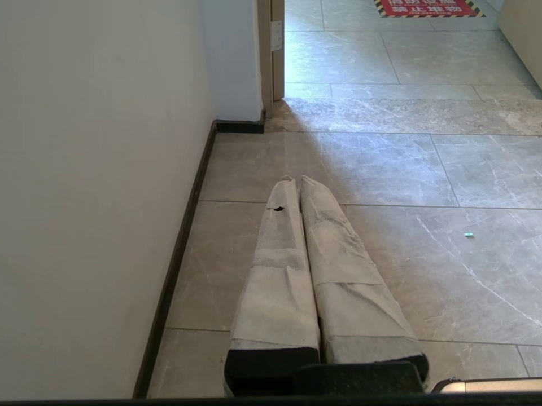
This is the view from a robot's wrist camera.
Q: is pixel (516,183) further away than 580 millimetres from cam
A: Yes
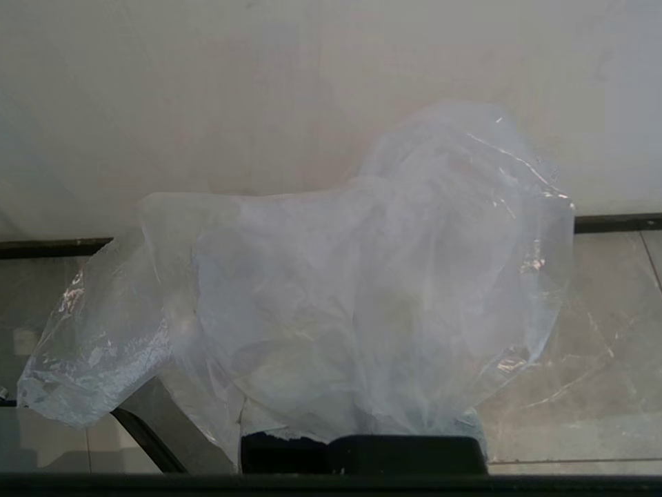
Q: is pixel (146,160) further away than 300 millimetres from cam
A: Yes
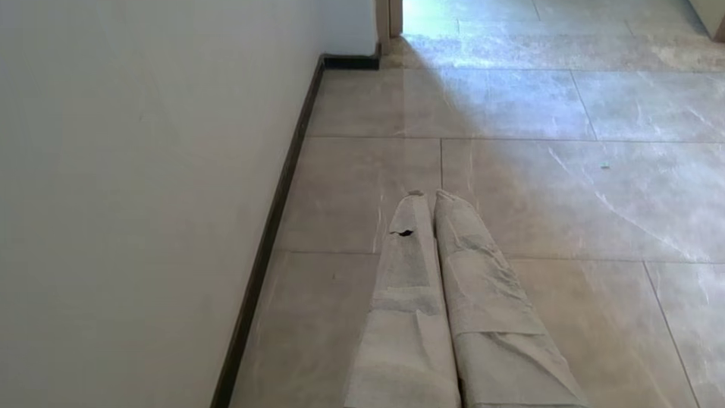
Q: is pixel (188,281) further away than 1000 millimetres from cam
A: No
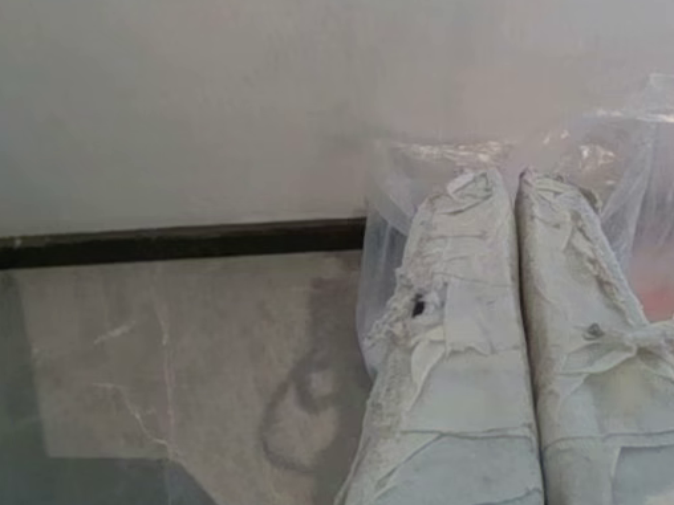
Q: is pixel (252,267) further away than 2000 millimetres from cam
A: No
